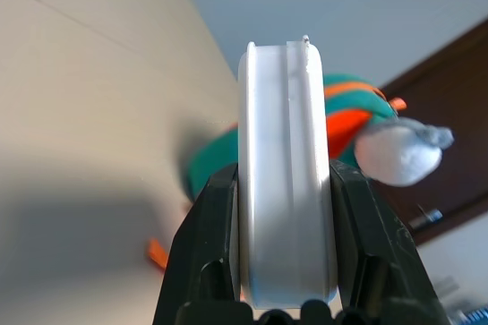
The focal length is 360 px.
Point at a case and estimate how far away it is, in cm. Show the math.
Location: (285, 196)
Endpoints: (277, 46), (290, 307)
Apparent size = sqrt((290 - 277)**2 + (307 - 46)**2) = 261 px
Actual size ~ 8.6 cm
Distance from the camera = focal length * actual size / apparent size = 360 * 8.6 / 261 = 11.9 cm
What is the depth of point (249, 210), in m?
0.108
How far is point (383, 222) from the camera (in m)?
0.087
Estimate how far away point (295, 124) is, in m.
0.116
